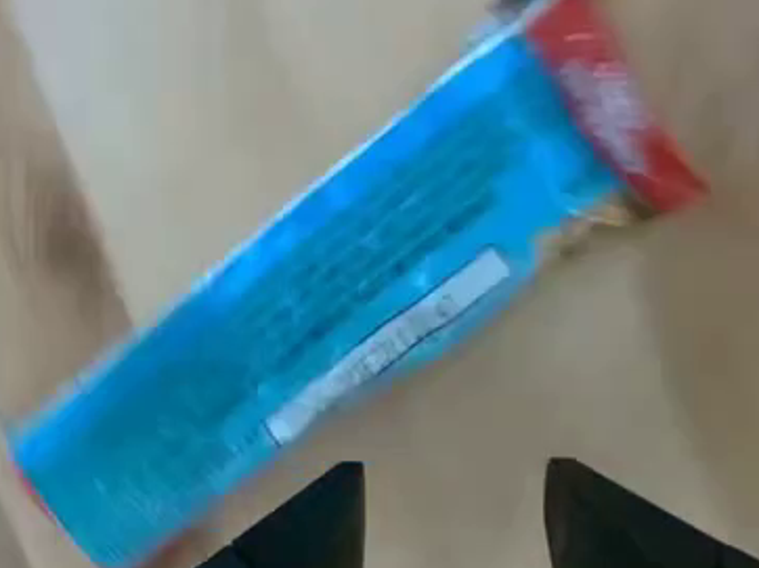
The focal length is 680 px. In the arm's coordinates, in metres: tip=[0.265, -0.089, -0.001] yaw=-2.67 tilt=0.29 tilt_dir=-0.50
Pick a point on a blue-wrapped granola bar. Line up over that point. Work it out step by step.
Blue-wrapped granola bar: pixel (353, 325)
Going straight down, the gripper lands at: (463, 479)
Offset right in the image ≈ -0.015 m
Offset up in the image ≈ 0.027 m
Image right, in the arm's axes = (cos(yaw), sin(yaw)) = (cos(-2.67), sin(-2.67)) = (-0.891, -0.454)
Image up, in the arm's axes = (-sin(yaw), cos(yaw)) = (0.454, -0.891)
Move = offset right * image right + offset up * image up = -0.015 * (-0.891, -0.454) + 0.027 * (0.454, -0.891) = (0.026, -0.017) m
Target = tip + move = (0.265, -0.089) + (0.026, -0.017) = (0.291, -0.106) m
Distance to move = sqrt(0.026^2 + (-0.017)^2) = 0.031 m
Already lined up (within 0.02 m)? 0.031 >= 0.02, so no
